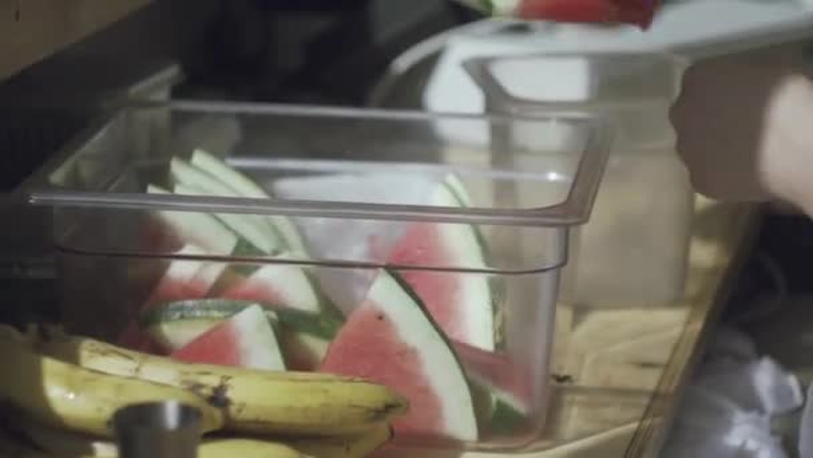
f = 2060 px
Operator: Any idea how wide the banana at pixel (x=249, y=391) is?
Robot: 3.0 centimeters.
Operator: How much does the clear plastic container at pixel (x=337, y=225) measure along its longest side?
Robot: 30.3 centimeters.
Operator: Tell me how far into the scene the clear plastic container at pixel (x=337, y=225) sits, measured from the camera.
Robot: 115.8 centimeters.
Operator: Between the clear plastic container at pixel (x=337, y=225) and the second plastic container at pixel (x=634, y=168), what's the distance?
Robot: 24.3 centimeters.
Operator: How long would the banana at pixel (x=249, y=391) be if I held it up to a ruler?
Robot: 17.9 centimeters.
